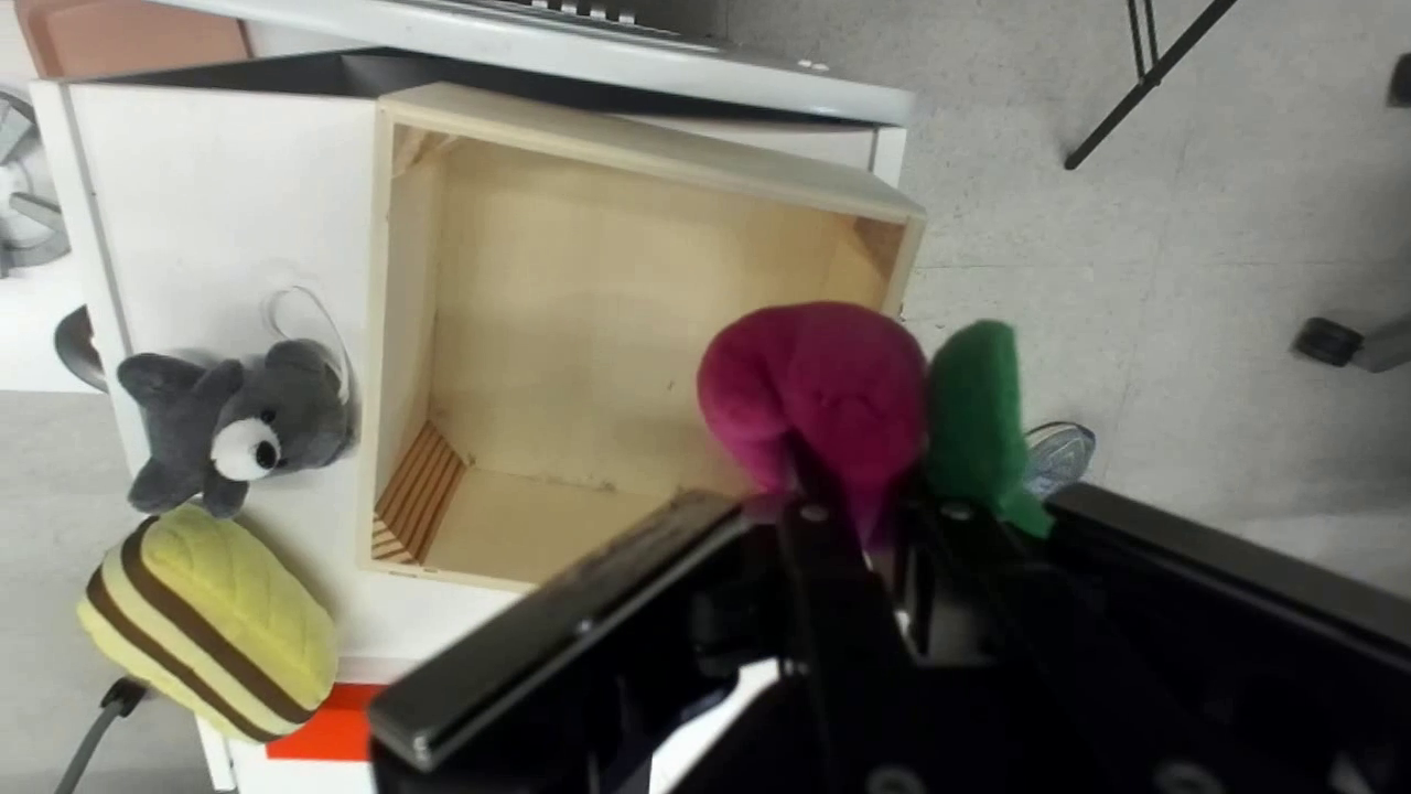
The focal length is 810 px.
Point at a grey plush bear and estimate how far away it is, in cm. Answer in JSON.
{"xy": [243, 422], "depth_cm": 24.1}
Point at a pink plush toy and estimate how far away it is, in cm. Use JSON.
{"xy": [816, 367], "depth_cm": 15.1}
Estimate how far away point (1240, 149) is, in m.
1.024
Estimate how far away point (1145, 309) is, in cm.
110.7
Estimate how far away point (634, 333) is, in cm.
26.7
